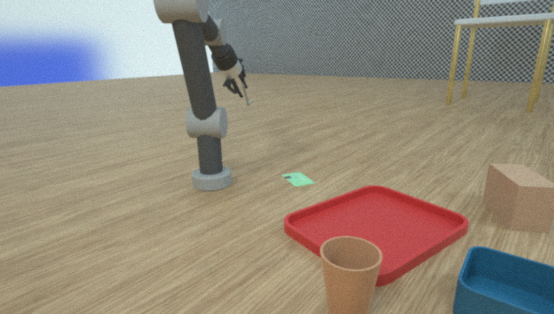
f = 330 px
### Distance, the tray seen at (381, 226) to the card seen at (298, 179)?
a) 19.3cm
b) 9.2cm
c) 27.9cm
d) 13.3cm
c

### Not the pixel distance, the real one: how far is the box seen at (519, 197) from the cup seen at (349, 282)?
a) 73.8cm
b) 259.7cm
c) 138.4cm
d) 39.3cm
d

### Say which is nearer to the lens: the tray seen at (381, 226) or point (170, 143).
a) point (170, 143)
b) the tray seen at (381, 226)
b

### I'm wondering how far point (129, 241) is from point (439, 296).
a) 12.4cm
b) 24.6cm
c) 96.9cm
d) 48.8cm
d

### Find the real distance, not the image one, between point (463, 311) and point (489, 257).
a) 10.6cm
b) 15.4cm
a

